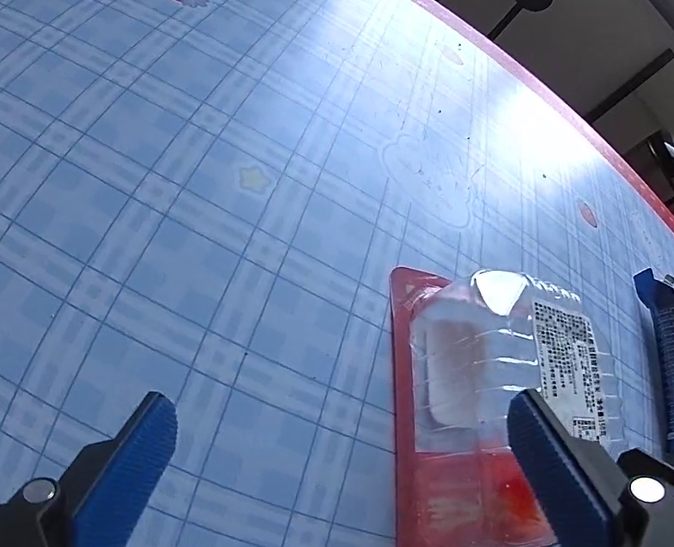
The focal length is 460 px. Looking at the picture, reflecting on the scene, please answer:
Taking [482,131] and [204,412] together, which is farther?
[482,131]

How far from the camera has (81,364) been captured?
0.433ft

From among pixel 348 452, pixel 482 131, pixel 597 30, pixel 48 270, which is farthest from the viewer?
pixel 597 30

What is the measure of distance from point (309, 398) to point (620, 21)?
137.7 centimetres

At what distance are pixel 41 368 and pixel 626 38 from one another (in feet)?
4.848

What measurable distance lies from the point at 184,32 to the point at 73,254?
14.5 cm

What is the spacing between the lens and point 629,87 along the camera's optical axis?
113.7 centimetres

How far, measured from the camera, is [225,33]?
0.231m

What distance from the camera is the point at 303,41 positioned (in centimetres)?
26.1

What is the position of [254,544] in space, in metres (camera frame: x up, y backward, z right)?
(-0.091, -0.133, -0.028)

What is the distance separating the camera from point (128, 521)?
76 millimetres

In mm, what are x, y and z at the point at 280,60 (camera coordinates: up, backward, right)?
(122, -242, -33)

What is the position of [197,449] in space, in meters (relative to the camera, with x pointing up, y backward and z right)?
(-0.058, -0.139, -0.046)

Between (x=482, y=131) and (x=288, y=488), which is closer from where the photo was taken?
(x=288, y=488)

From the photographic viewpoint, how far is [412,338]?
0.200 m

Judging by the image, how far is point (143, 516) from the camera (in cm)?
12.1

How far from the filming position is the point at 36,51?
0.549 ft

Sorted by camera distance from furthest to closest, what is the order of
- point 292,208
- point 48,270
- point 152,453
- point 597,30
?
point 597,30 → point 292,208 → point 48,270 → point 152,453

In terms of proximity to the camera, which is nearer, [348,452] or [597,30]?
[348,452]

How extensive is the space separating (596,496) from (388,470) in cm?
11.1

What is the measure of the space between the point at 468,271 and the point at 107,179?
7.20 inches

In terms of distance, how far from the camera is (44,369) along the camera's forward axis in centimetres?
12.5

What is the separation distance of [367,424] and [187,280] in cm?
8.9
